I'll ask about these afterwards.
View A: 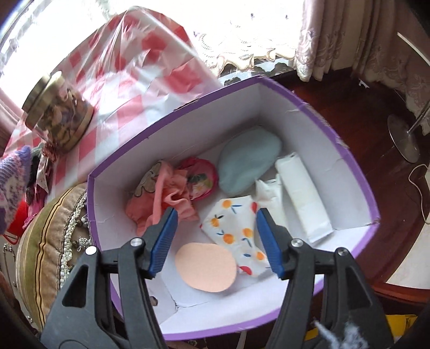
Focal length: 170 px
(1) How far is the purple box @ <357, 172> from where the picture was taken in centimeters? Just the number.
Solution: 12.7
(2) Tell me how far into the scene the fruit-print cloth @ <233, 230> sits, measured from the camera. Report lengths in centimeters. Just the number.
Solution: 21.1
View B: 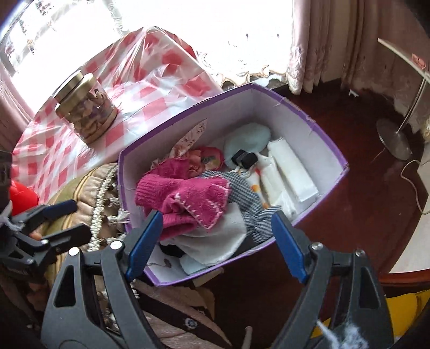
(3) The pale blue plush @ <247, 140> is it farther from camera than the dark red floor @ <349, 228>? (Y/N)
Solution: N
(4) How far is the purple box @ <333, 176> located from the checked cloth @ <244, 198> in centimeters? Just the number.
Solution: 14.8
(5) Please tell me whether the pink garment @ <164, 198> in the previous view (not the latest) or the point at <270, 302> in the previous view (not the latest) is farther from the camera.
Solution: pink garment @ <164, 198> in the previous view (not the latest)
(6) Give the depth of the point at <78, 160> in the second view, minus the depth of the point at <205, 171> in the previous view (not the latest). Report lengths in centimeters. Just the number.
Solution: 5.3
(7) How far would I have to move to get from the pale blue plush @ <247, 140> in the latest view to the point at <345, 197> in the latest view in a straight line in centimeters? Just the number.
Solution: 76.7
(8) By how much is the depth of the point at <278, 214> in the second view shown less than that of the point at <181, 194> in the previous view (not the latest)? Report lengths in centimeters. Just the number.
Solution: 13.4
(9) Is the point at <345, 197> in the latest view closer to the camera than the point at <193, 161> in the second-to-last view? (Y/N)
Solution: N
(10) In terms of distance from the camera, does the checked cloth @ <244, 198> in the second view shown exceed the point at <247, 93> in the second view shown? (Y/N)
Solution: N
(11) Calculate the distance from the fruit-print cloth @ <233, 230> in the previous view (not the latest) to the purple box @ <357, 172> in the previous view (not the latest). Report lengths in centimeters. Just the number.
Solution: 17.1
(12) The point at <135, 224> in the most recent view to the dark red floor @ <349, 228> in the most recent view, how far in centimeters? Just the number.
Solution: 93.1
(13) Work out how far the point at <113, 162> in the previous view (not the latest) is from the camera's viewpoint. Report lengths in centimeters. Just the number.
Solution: 20.3
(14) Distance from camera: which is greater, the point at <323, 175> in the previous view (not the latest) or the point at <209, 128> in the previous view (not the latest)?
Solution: point at <209, 128> in the previous view (not the latest)
